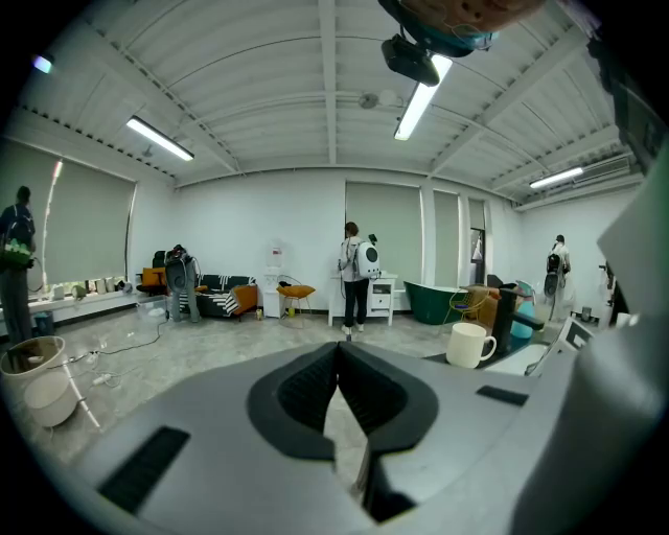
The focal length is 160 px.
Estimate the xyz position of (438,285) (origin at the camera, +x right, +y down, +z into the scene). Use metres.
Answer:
(2.031, 0.381, 2.800)

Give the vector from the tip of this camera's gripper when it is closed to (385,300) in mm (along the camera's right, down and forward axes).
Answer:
(718, 447, 2133)

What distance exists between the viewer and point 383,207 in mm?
2760

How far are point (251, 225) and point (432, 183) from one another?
3581 millimetres

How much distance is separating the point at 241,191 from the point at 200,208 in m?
1.063

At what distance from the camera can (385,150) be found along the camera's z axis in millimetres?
2203

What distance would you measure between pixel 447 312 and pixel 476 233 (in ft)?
8.062

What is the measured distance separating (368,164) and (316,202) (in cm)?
112.9

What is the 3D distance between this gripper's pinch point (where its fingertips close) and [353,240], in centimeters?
189.0

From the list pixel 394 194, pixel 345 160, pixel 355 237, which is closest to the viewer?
pixel 355 237

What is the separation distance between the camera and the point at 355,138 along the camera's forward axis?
1.961 m

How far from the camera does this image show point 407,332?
196.1cm

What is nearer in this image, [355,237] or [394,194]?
[355,237]

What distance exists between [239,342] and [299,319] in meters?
1.020

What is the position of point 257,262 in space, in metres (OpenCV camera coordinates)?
(-1.406, -0.069, 2.666)

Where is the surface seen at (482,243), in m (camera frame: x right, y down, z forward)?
(3.491, -0.541, 2.949)

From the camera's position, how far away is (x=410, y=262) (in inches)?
110.09

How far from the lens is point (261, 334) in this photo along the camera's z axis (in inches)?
70.90

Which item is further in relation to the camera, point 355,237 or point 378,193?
point 378,193

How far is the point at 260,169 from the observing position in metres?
2.448

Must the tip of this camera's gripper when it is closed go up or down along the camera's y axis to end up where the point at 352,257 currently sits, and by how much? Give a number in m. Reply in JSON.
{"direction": "up", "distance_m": 0.165}

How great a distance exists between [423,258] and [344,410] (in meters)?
2.737

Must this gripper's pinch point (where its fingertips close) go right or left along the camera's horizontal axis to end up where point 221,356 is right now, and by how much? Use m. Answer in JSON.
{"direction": "left", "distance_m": 1.149}

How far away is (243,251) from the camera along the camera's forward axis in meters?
2.653

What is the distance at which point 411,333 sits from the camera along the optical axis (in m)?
1.916

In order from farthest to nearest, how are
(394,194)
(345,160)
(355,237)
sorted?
(394,194) > (345,160) > (355,237)

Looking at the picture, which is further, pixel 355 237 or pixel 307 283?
pixel 307 283
